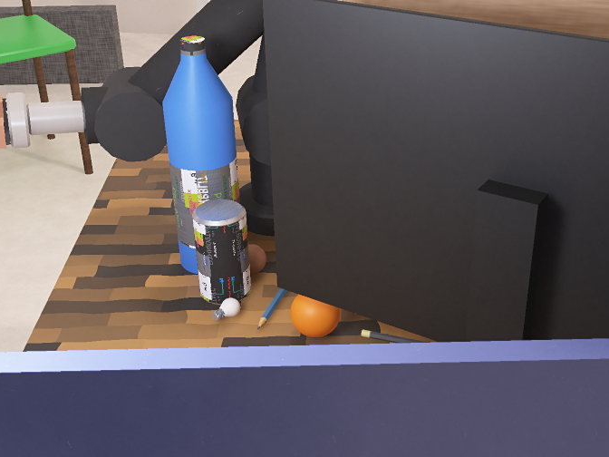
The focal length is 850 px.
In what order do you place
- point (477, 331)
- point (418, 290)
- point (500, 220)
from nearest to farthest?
point (500, 220) < point (477, 331) < point (418, 290)

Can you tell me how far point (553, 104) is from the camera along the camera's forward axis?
690 millimetres

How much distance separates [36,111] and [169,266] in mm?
280

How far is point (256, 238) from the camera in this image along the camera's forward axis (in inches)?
48.73

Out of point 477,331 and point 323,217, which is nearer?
point 477,331

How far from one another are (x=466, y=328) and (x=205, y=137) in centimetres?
43.0

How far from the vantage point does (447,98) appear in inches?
29.21

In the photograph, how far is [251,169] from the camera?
1.249m

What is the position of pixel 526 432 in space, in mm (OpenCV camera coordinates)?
(140, 128, 533)

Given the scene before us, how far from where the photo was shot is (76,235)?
2541 millimetres

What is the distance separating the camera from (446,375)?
1.679ft

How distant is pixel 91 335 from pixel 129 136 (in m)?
0.303

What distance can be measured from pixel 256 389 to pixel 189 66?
612 mm

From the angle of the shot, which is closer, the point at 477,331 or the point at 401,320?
the point at 477,331

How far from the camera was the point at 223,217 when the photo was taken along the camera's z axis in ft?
3.409

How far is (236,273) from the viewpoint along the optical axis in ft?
3.504

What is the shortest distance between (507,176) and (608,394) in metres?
0.267

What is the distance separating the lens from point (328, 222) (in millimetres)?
880

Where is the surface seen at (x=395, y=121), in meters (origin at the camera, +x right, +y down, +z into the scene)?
(0.084, -0.098, 0.782)

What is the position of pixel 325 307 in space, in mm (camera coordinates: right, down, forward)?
(25, 93, 994)

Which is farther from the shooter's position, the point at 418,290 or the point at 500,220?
the point at 418,290

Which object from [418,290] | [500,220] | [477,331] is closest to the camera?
[500,220]

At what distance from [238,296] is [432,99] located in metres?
0.437
